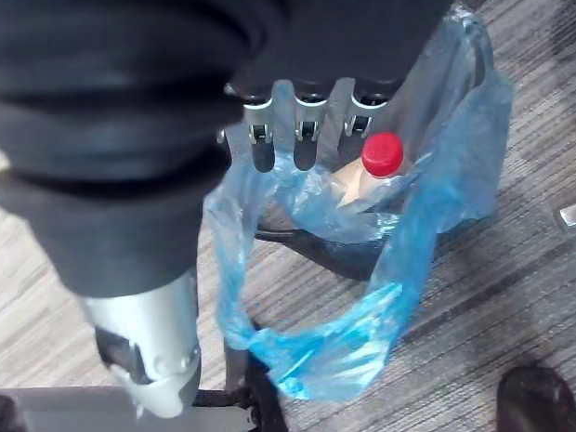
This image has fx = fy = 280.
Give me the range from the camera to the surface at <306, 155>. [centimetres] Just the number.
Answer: 16.7
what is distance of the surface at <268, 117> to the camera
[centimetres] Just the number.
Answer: 13.1
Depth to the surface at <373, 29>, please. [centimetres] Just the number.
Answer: 6.0
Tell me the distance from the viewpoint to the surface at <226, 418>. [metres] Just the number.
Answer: 0.337
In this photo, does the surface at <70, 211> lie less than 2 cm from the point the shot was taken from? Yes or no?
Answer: no
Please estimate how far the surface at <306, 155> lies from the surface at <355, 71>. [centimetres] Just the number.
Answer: 9.4
